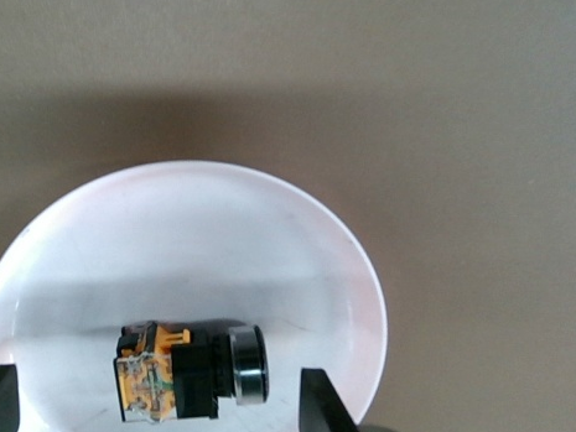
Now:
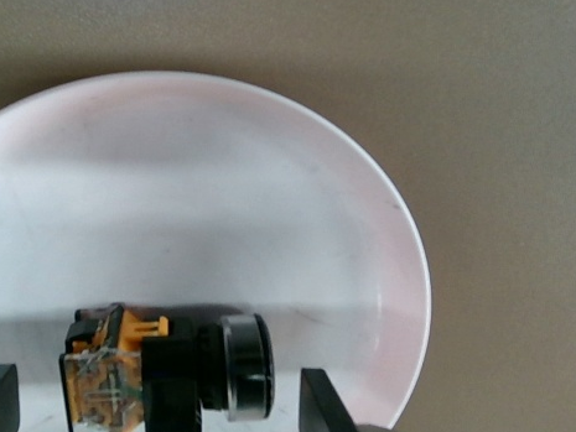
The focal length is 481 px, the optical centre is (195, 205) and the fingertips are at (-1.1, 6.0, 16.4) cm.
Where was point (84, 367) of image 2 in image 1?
[131, 367]
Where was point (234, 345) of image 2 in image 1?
[238, 349]
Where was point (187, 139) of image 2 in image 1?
[197, 201]
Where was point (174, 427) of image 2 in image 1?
[197, 410]
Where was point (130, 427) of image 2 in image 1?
[165, 411]
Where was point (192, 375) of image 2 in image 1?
[209, 371]
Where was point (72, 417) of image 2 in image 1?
[123, 404]
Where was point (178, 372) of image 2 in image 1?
[198, 369]
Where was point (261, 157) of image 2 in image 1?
[252, 209]
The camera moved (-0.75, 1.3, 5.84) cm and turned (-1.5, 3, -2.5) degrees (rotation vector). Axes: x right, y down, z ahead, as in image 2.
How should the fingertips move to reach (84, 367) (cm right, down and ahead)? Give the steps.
In image 1: (131, 367)
Lens distortion: small
With the camera's turn undone = (131, 367) rotated by (1.5, -3, 2.5) degrees = (99, 351)
Shift in y = 351 − 367 = -16 px
Pixels from centre = 351 − 205 = 146 px
Depth = (focal length × move down − pixels from centre × move ahead) / shift = (481 × 1.3 − 146 × 5.84) / (-16) = (625.3 − 852.64) / (-16) = -227.34 / (-16) = 14.2 cm
Right of the camera = (x − centre x) × depth / focal length = (84 − 195) × 14.2 / 481 = -3.3 cm
Down from the camera = (y − centre y) × depth / focal length = (367 − 205) × 14.2 / 481 = 4.8 cm
Offset = (right, down, depth) − fingertips = (-3.3, 4.8, 14.2) − (-1.1, 6.0, 16.4) = (-2.2, -1.2, -2.2) cm
Between the fingers? maybe
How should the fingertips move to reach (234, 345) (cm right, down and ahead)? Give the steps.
In image 1: (238, 349)
Lens distortion: small
With the camera's turn undone = (238, 349) rotated by (1.5, -3, 2.5) degrees = (207, 336)
Shift in x = 207 − 234 = -27 px
Pixels from centre = 207 − 195 = 12 px
Depth = (focal length × move right − pixels from centre × move ahead) / shift = (481 × (-0.75) − 12 × 5.84) / (-27) = (-360.75 − 70.08) / (-27) = -430.83 / (-27) = 16.0 cm
Right of the camera = (x − centre x) × depth / focal length = (234 − 195) × 16.0 / 481 = 1.3 cm
Down from the camera = (y − centre y) × depth / focal length = (345 − 205) × 16.0 / 481 = 4.7 cm
Offset = (right, down, depth) − fingertips = (1.3, 4.7, 16.0) − (-1.1, 6.0, 16.4) = (2.4, -1.3, -0.4) cm
Between the fingers? maybe
